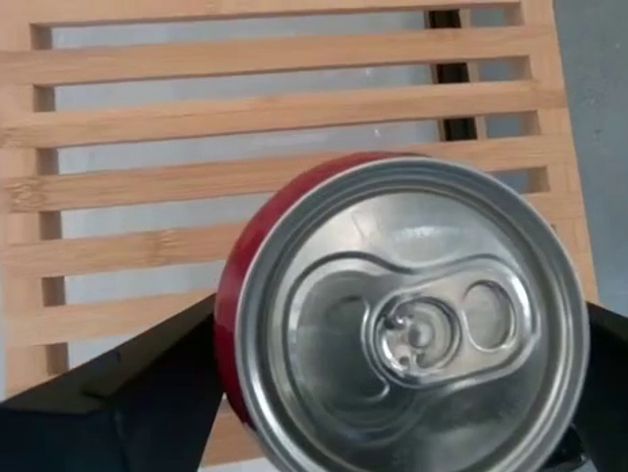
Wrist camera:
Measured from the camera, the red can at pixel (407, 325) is 7.6 centimeters away.
